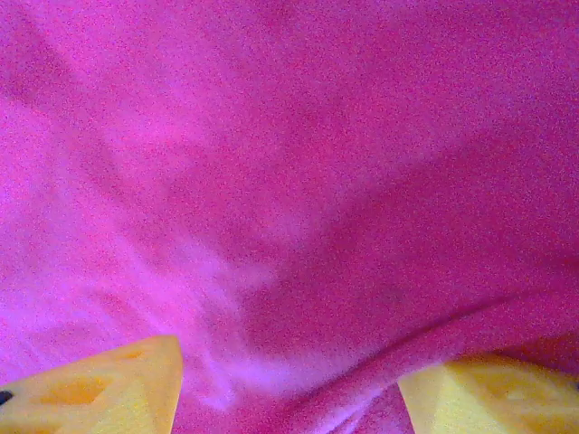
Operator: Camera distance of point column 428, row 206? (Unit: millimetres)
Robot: Depth: 73 mm.
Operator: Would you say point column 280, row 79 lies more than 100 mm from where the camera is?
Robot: No.
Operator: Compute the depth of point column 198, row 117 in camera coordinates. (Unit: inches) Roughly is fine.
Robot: Maybe 3 in.
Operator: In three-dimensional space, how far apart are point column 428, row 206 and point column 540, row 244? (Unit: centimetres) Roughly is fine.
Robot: Best guess: 2 cm.
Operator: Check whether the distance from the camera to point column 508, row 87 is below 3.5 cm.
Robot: No.
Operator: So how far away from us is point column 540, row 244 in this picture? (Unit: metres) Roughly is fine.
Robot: Point column 540, row 244 sits about 0.07 m away.
